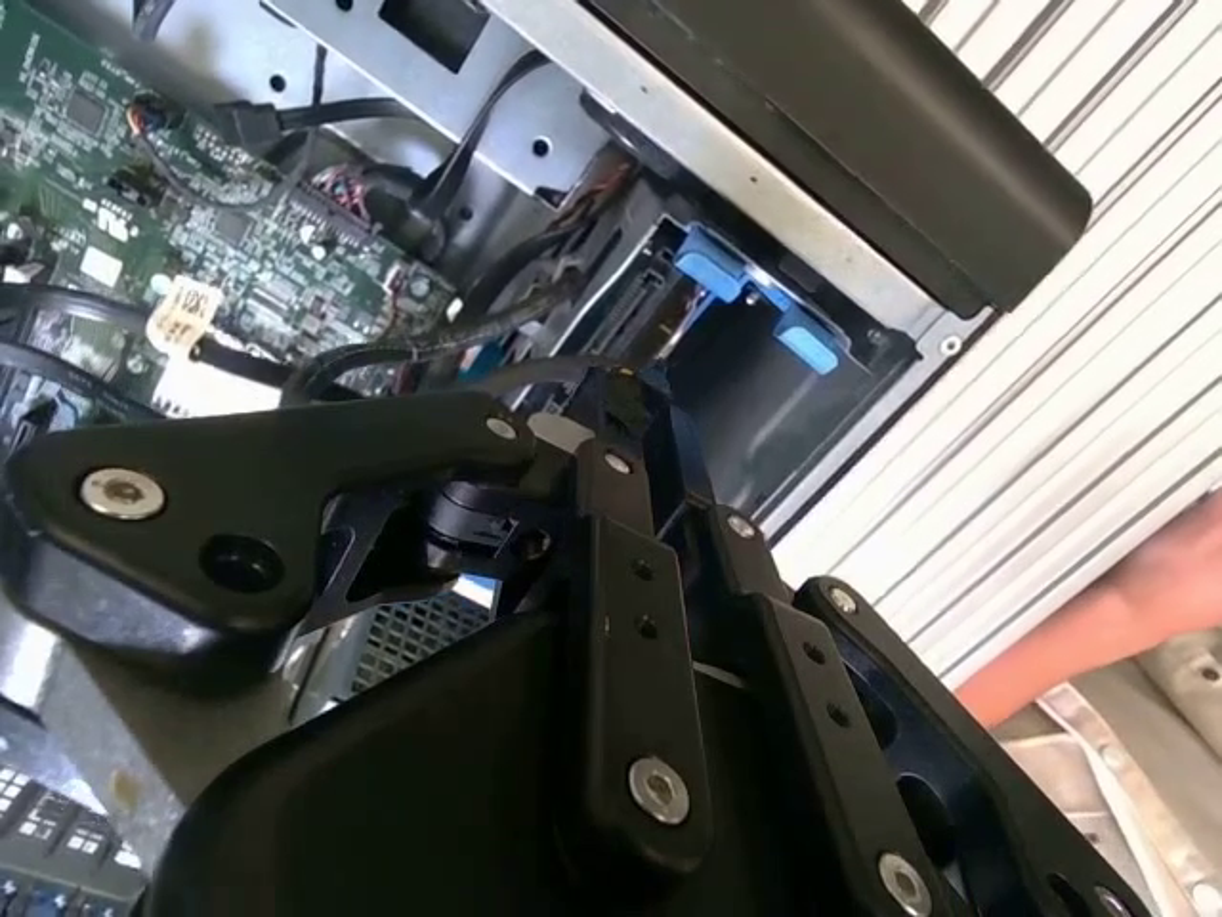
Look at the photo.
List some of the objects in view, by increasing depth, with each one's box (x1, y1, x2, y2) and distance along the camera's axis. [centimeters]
blue plastic latch: [674, 227, 747, 302], 16.9 cm
black cable: [0, 340, 162, 420], 17.2 cm
blue plastic latch: [773, 309, 838, 374], 17.9 cm
black cable: [0, 285, 147, 334], 18.6 cm
black cable: [189, 336, 363, 401], 19.5 cm
black cable: [418, 52, 550, 220], 21.8 cm
black cable: [277, 97, 420, 134], 25.8 cm
black cable: [134, 46, 327, 212], 26.9 cm
black cable: [359, 162, 424, 204], 28.3 cm
green circuit board: [0, 0, 454, 397], 30.5 cm

